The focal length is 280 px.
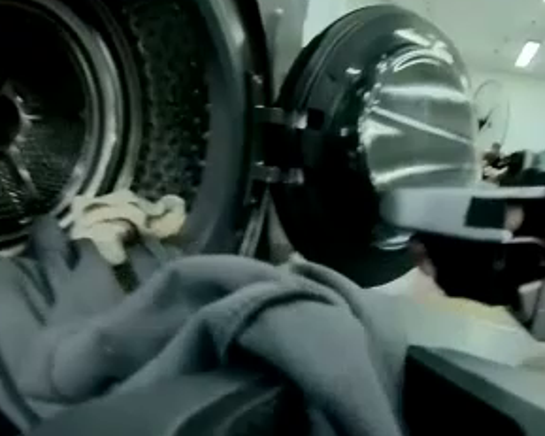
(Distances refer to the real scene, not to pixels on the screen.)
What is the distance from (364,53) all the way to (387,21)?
0.07 metres

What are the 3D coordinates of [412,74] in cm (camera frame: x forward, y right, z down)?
(32.9, 18.0, -20.0)

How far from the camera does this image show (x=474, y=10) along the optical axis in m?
2.65

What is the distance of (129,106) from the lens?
0.61 meters

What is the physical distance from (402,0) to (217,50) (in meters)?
3.95

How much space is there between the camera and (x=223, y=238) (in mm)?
345

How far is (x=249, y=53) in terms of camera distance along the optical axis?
29.5 centimetres

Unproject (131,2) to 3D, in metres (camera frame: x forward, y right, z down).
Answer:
(0.469, -0.294, -0.392)

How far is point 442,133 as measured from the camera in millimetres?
370

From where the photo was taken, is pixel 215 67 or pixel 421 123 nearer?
pixel 215 67

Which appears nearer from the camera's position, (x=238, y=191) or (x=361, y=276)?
(x=238, y=191)

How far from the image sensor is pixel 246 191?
348mm

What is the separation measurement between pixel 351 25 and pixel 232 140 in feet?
0.66

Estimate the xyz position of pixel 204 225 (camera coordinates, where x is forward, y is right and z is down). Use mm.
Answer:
(348, -80, 9)

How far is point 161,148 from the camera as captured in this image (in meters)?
0.60

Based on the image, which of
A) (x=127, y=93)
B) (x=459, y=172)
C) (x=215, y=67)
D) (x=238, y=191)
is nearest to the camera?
(x=215, y=67)

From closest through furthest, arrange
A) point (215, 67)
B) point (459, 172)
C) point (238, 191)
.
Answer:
point (215, 67)
point (238, 191)
point (459, 172)

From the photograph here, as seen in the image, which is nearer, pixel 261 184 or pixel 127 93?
pixel 261 184

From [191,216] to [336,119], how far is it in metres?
0.21

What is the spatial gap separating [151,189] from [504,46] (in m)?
5.58

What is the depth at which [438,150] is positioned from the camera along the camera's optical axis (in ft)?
1.21

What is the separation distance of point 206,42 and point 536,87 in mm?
5793

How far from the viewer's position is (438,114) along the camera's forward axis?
361mm
